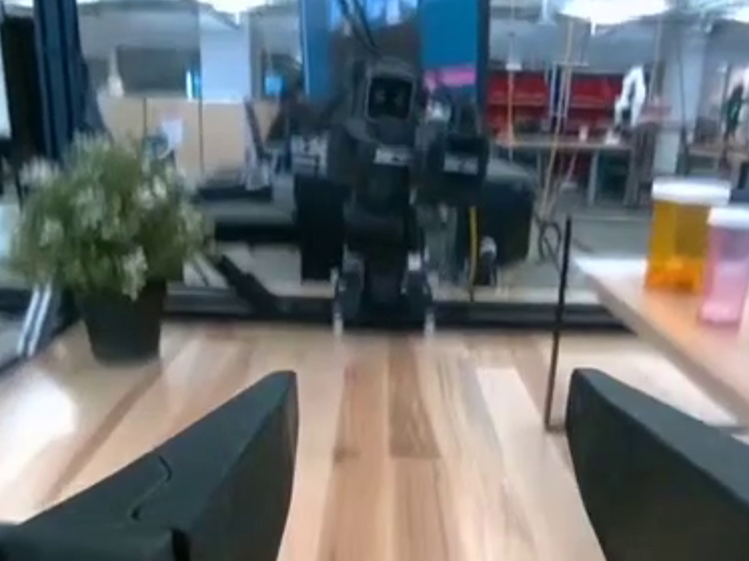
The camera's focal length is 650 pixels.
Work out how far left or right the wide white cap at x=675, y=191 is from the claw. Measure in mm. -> 176 to the right
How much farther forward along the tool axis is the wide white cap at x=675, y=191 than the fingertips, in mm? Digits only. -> 301
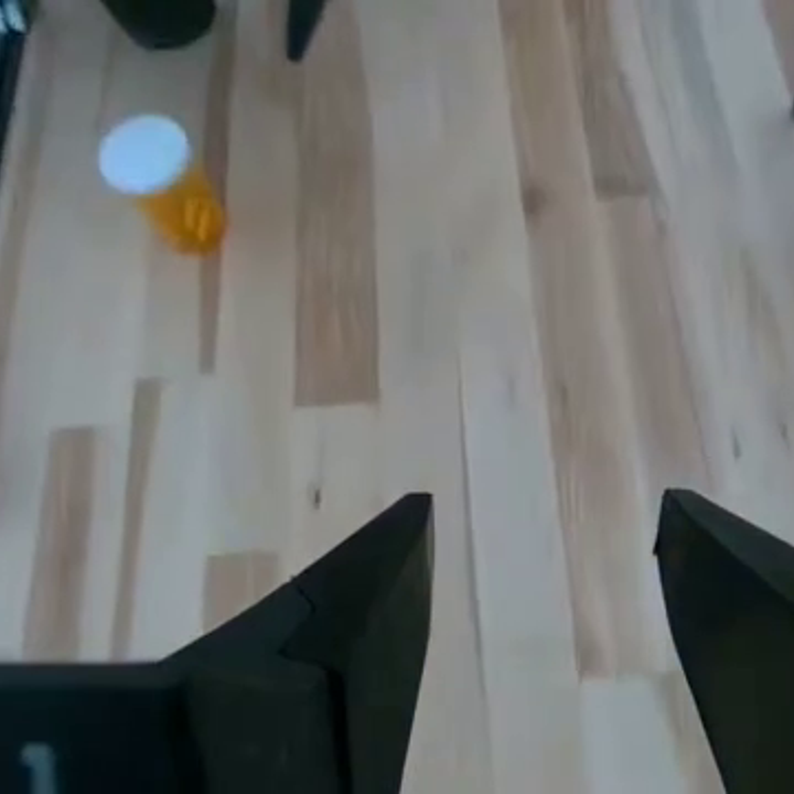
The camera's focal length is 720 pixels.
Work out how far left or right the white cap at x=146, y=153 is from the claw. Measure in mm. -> 184 to the left
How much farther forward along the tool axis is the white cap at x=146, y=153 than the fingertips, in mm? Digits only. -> 289
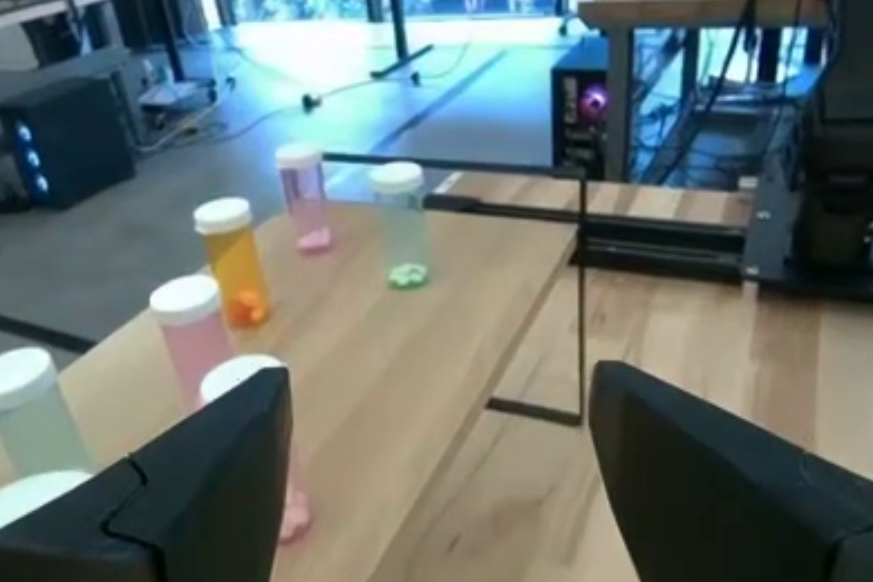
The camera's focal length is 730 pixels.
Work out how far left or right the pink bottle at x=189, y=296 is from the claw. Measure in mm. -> 81 to the left
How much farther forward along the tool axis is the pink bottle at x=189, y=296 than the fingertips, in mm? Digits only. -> 162
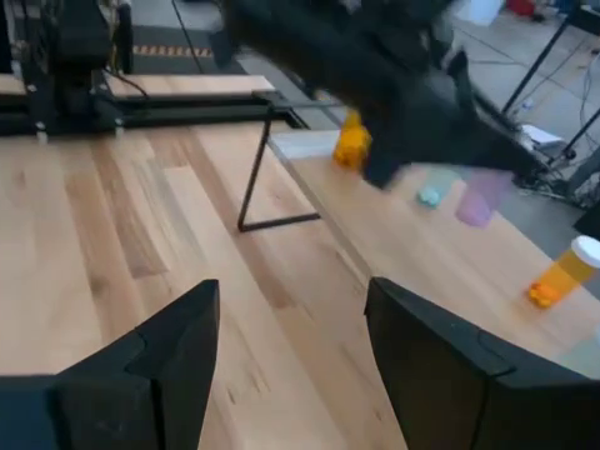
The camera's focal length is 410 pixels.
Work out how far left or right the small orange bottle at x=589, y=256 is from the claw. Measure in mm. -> 231 to the right
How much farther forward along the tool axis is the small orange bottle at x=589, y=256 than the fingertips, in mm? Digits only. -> 169
